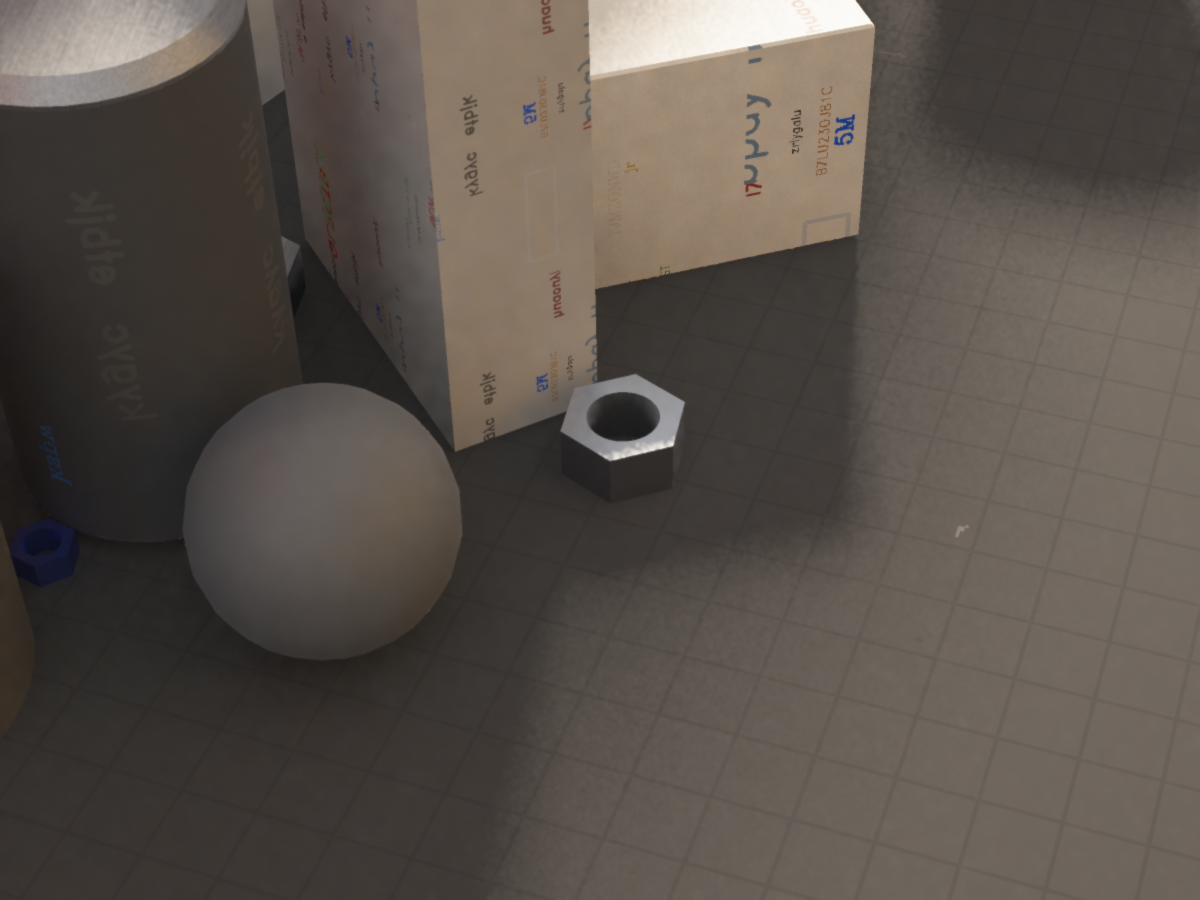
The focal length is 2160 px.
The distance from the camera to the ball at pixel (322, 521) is 42 centimeters.
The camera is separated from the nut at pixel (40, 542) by 48 centimeters.
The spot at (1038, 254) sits 55 centimeters from the camera.
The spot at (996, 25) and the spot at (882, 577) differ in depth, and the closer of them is the spot at (882, 577).
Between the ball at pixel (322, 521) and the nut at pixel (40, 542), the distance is 9 centimeters.
